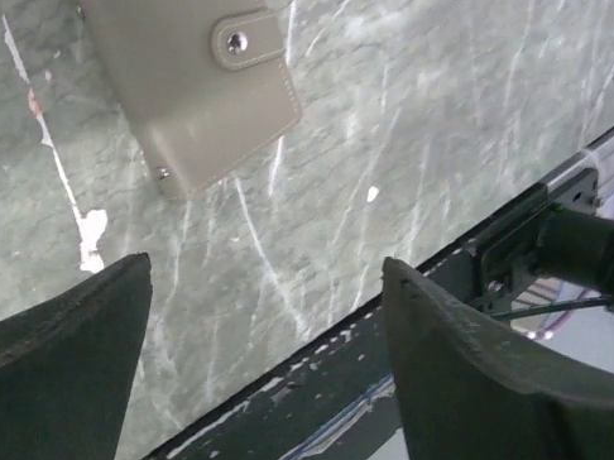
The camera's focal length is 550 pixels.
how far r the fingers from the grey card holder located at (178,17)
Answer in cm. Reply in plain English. Measured at the fingertips, my distance to the grey card holder is 12.7 cm.
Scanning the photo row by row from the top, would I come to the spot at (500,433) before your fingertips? No.
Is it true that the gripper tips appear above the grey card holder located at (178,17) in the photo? No.
